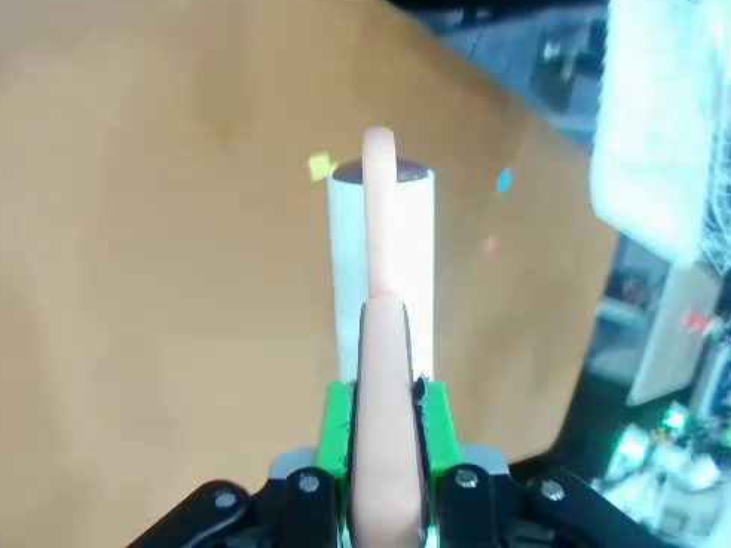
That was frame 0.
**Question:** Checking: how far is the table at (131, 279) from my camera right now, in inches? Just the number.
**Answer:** 16.0

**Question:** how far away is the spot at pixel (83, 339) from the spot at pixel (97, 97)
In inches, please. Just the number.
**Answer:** 7.4

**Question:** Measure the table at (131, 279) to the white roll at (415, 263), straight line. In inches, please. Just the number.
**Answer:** 12.1

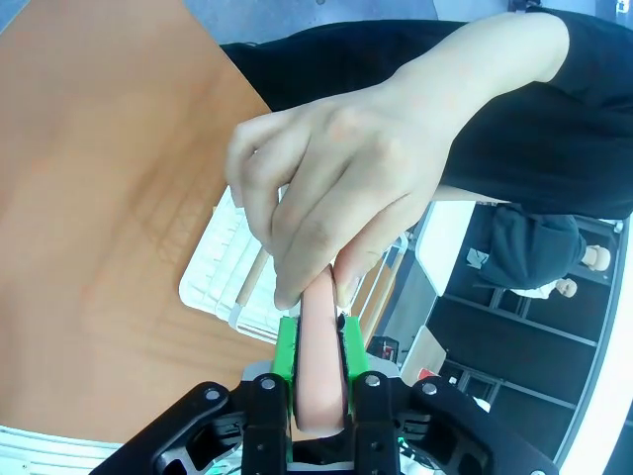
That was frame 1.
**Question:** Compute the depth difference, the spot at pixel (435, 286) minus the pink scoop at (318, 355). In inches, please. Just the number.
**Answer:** 52.2

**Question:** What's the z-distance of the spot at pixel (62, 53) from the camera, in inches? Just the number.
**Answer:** 11.0

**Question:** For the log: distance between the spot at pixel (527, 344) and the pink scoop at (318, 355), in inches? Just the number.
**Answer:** 196.4

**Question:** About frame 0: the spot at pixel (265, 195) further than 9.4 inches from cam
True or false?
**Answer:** True

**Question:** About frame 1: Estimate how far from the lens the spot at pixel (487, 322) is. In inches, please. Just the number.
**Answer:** 175.7

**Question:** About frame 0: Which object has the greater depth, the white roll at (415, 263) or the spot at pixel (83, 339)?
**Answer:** spot at pixel (83, 339)

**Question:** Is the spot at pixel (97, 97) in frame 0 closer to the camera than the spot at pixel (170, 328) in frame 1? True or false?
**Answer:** True

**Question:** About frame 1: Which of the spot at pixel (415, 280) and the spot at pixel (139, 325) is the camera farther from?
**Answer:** spot at pixel (415, 280)

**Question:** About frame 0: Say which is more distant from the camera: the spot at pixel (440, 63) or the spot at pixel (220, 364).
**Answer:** spot at pixel (440, 63)

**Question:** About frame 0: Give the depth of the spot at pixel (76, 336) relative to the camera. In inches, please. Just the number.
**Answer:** 15.0

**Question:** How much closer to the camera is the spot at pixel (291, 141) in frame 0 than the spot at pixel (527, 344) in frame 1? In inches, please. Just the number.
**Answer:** 140.3

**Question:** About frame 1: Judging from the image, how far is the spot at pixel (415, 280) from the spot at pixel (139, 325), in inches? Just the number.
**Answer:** 152.1

